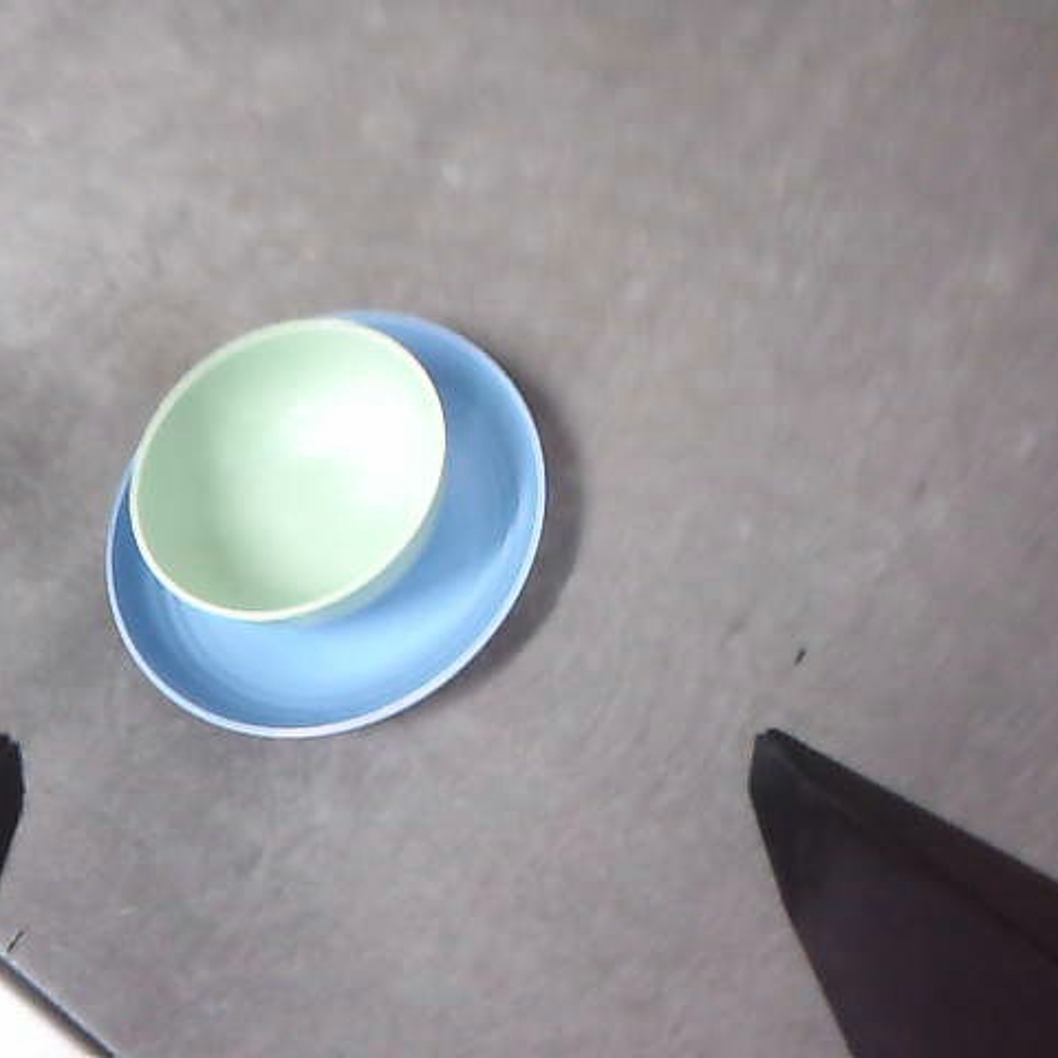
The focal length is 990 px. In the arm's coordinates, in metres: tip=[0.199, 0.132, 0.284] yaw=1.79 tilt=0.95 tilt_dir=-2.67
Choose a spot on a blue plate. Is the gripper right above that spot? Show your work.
Blue plate: at (481, 532)
Spot straight below the gripper: (632, 988)
Gap right in the image ≈ -0.039 m
Gap up in the image ≈ 0.175 m
Image right, in the arm's axes = (cos(yaw), sin(yaw)) = (cos(1.79), sin(1.79)) = (-0.217, 0.976)
Image up, in the arm's axes = (-sin(yaw), cos(yaw)) = (-0.976, -0.217)
Move = gap right × image right + gap up × image up = -0.039 × (-0.217, 0.976) + 0.175 × (-0.976, -0.217) = (-0.162, -0.076) m
Goal = tip + move = (0.199, 0.132) + (-0.162, -0.076) = (0.037, 0.056) m
Length of the move = √((-0.162)² + (-0.076)²) = 0.179 m
Lined up (within 0.02 m)? 0.179 ≥ 0.02, so no
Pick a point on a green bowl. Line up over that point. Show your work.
Green bowl: at (292, 468)
Spot straight below the gripper: (632, 988)
Gap right in the image ≈ -0.121 m
Gap up in the image ≈ 0.215 m
Image right, in the arm's axes = (cos(yaw), sin(yaw)) = (cos(1.79), sin(1.79)) = (-0.217, 0.976)
Image up, in the arm's axes = (-sin(yaw), cos(yaw)) = (-0.976, -0.217)
Move = gap right × image right + gap up × image up = -0.121 × (-0.217, 0.976) + 0.215 × (-0.976, -0.217) = (-0.184, -0.165) m
Goal = tip + move = (0.199, 0.132) + (-0.184, -0.165) = (0.015, -0.033) m
Length of the move = √((-0.184)² + (-0.165)²) = 0.247 m
Already lined up (within 0.02 m)? 0.247 ≥ 0.02, so no
